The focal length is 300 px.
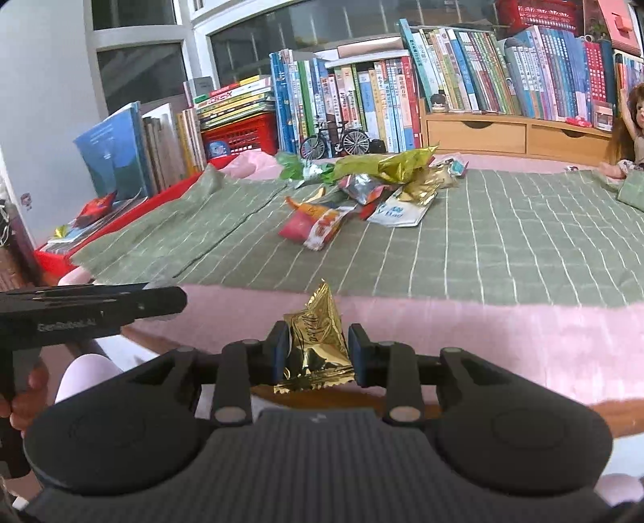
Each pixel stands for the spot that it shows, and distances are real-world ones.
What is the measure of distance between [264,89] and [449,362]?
0.752 metres

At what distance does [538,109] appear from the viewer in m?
0.468

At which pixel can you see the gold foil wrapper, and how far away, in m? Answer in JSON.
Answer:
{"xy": [316, 342], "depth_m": 0.130}

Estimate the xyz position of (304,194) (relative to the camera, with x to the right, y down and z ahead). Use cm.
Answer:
(-2.4, -9.9, 47.4)

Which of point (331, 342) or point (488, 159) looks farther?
point (488, 159)

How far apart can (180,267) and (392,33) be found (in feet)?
2.941

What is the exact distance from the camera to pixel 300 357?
126 mm

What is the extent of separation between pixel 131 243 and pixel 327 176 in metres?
0.339

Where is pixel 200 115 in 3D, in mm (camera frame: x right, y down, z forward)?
(-343, -407, 744)

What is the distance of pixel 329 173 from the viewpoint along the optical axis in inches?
19.17

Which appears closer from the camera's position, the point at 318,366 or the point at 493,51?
the point at 318,366

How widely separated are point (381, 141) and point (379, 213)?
0.411 m

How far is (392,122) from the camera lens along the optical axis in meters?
0.650

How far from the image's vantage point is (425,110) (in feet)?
1.916

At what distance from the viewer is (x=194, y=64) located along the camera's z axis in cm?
86.2

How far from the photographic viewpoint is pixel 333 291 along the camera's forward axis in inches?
9.88

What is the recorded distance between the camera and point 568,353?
0.140 m

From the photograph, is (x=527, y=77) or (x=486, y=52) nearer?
(x=527, y=77)

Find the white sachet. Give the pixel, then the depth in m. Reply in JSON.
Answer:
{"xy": [399, 211], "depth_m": 0.345}
